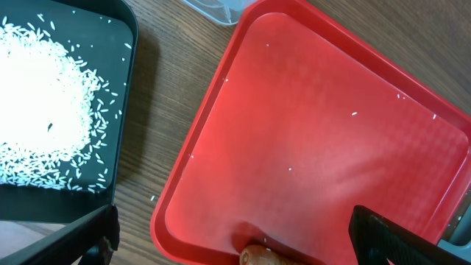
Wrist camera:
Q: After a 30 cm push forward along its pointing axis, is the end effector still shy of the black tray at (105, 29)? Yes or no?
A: no
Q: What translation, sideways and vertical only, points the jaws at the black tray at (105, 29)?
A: 11.4 cm left, then 6.2 cm up
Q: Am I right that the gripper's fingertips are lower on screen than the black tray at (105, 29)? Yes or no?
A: yes
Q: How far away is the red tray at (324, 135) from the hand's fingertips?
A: 21.9 cm
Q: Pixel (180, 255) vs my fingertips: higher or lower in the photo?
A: lower
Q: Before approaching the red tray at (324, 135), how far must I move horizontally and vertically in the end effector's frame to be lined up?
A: 10.6 cm right, then 5.5 cm down
